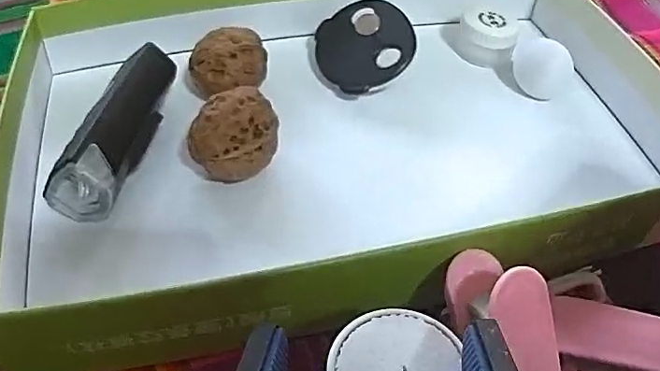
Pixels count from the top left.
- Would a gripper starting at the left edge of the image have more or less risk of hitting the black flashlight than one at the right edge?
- More.
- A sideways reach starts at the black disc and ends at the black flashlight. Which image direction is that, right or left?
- Left.
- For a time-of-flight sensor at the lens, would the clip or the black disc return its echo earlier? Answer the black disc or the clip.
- The clip.
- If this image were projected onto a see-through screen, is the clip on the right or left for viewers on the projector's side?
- Right.
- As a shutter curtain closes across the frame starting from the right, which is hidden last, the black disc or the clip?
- The black disc.
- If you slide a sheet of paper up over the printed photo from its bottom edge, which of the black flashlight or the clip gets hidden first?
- The clip.
